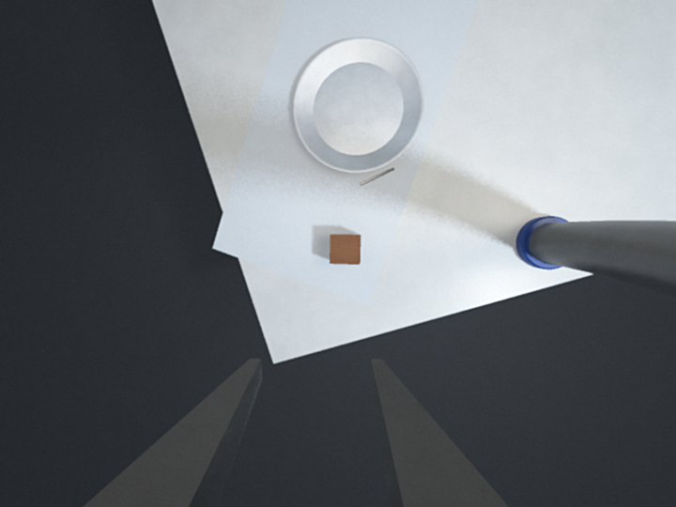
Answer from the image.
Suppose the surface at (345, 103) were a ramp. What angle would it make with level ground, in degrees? ~0 degrees
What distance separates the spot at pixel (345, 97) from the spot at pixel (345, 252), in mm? ~280 millimetres
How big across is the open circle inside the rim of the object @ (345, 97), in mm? ~223 millimetres
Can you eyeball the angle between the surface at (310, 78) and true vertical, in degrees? ~68 degrees
